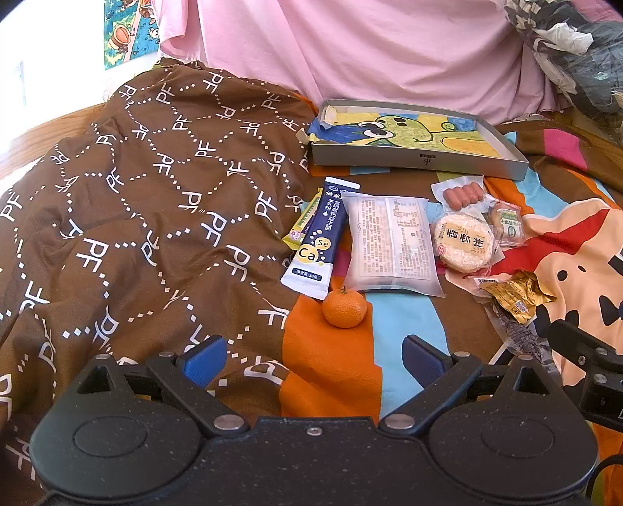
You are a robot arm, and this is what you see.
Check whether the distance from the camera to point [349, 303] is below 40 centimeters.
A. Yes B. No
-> A. Yes
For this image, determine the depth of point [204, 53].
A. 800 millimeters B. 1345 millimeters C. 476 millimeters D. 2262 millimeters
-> C. 476 millimeters
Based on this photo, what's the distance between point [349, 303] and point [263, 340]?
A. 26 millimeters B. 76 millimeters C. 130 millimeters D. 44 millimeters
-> B. 76 millimeters
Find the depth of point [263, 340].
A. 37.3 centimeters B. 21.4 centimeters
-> B. 21.4 centimeters
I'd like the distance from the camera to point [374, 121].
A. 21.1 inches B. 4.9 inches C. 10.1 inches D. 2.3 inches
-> A. 21.1 inches
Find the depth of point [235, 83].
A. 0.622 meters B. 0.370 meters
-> B. 0.370 meters
